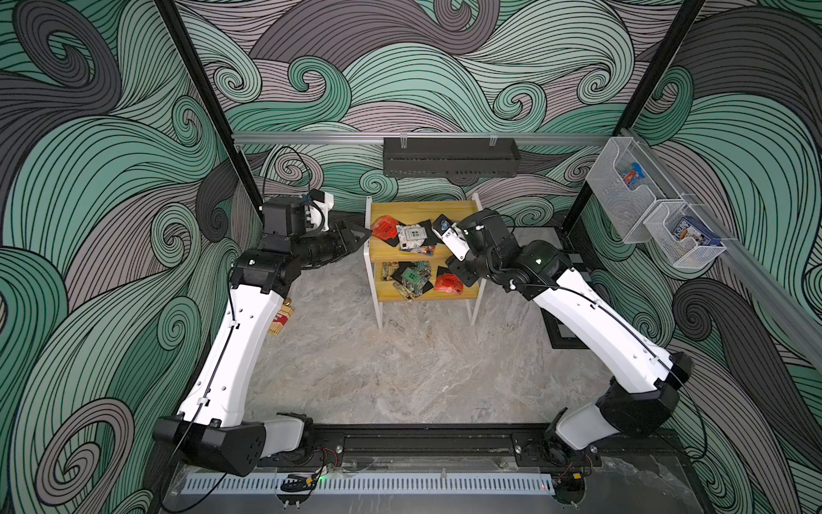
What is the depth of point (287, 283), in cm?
48.4
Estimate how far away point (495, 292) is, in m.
1.049
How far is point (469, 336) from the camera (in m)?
0.944
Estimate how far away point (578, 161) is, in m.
1.060
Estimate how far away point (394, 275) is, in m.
0.867
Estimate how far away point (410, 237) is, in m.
0.739
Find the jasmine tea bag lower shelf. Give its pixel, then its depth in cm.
(412, 279), 86.5 cm
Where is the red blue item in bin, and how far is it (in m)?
(630, 176), 0.854 m
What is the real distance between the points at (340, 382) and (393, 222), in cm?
46.5
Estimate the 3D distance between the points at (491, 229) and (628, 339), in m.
0.235
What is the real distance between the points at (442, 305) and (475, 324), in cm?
12.1
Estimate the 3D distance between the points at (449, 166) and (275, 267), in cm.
62.5
